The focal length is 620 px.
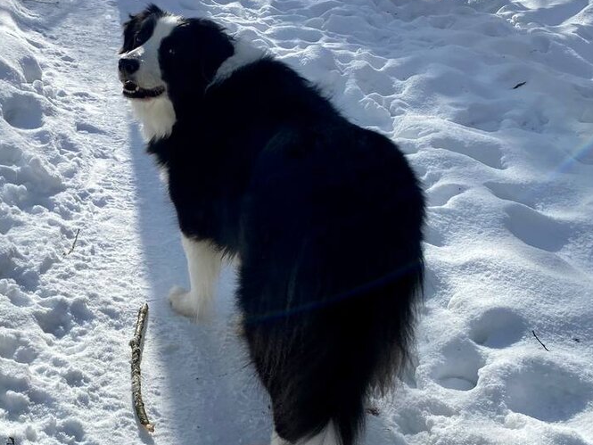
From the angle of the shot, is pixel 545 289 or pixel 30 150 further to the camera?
pixel 30 150

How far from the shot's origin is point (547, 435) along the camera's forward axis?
234 centimetres

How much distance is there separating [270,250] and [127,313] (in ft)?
3.80

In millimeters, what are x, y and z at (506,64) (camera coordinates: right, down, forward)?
(1704, -1300, 5491)

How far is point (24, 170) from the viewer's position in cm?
348

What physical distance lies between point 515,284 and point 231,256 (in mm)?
1375

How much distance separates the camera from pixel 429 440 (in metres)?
2.41

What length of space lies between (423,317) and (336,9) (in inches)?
183

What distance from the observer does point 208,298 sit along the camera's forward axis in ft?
9.56

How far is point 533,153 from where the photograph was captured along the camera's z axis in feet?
14.3

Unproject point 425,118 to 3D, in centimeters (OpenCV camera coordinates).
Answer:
(91, -75, 469)

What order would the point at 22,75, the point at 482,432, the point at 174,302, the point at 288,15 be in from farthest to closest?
the point at 288,15 > the point at 22,75 > the point at 174,302 > the point at 482,432

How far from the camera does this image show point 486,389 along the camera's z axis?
8.40 feet

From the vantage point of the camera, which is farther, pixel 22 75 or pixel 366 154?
pixel 22 75

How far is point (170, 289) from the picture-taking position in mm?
3076

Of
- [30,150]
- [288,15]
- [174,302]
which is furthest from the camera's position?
[288,15]

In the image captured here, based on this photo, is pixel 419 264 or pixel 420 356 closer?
pixel 419 264

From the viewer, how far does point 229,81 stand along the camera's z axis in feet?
8.75

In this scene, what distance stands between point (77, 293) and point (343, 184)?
1528 mm

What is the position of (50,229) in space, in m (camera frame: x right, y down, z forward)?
(-1.31, 0.04, 3.17)

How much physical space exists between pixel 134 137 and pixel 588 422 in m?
3.13

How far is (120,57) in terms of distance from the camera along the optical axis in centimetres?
279

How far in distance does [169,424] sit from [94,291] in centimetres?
86
